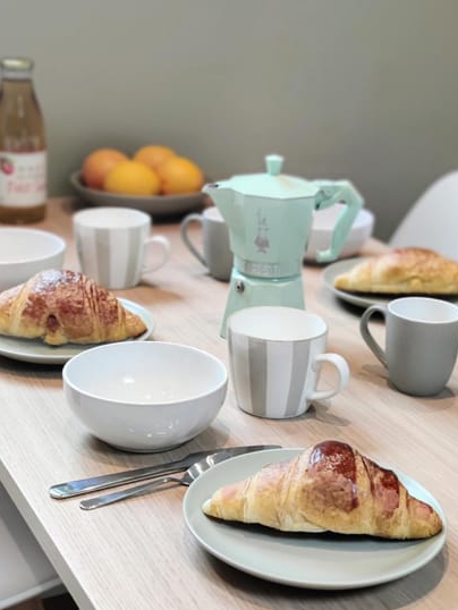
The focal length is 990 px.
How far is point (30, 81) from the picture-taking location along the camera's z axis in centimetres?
167

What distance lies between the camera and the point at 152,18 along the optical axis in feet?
6.33

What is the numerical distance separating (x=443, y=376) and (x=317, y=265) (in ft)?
1.74

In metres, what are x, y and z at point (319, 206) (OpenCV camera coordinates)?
(0.11, -0.12, 1.23)

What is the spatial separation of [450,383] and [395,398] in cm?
9

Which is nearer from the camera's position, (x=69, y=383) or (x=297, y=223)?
(x=69, y=383)

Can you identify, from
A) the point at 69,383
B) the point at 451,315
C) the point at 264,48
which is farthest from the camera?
the point at 264,48

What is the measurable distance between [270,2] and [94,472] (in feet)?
4.46

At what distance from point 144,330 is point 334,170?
116 cm

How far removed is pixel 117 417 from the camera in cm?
92

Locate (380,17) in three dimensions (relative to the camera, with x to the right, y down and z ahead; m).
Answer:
(0.33, -0.63, 2.16)

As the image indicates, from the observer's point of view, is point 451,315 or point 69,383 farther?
point 451,315

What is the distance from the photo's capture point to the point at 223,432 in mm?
1016

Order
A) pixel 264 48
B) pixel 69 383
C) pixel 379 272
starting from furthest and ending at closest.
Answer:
pixel 264 48, pixel 379 272, pixel 69 383

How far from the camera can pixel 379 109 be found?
7.38 feet

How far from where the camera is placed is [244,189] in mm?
1195

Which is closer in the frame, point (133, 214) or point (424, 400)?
point (424, 400)

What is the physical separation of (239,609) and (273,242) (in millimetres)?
557

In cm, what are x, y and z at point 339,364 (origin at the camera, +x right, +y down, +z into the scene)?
(11, 6, 102)

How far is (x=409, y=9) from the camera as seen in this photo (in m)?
2.19

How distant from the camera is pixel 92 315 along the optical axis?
1.16 meters

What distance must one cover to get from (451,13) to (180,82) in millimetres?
687

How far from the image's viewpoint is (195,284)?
1488 mm
